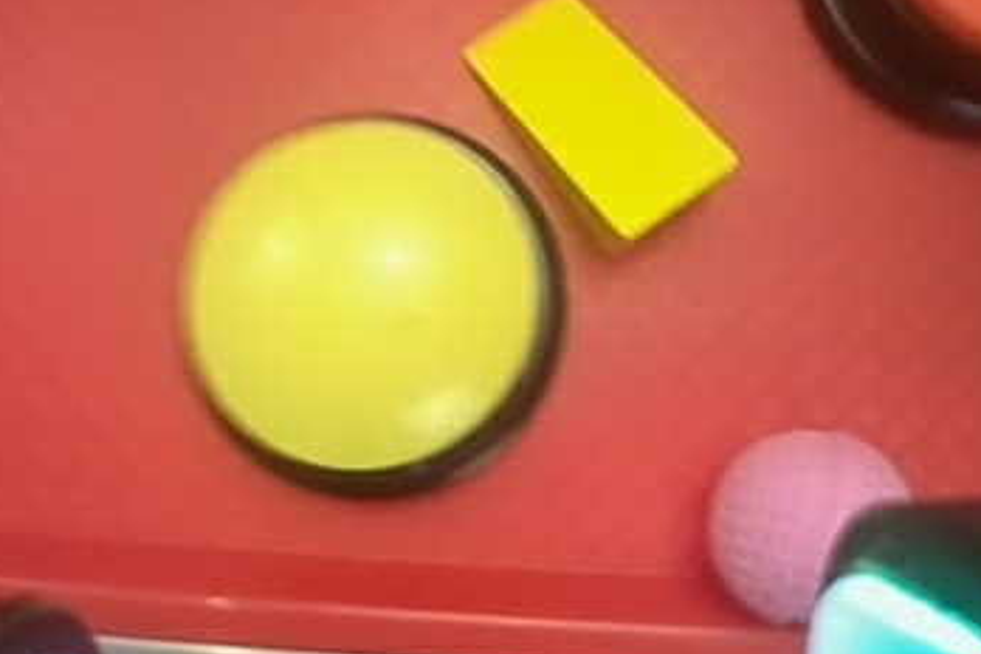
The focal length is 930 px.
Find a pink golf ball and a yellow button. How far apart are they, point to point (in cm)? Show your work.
Pink golf ball: pixel (793, 491), depth ≈ 18.9 cm
Yellow button: pixel (373, 272), depth ≈ 19.3 cm
Offset in the image plane ≈ 9.7 cm
Depth offset = 19.3 - 18.9 = 0.4 cm
Straight-line distance = √(offset in the image plane² + depth offset²) = √(9.7² + 0.4²) = 9.7 cm
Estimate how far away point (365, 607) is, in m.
0.20
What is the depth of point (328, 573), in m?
0.21
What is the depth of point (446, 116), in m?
0.23
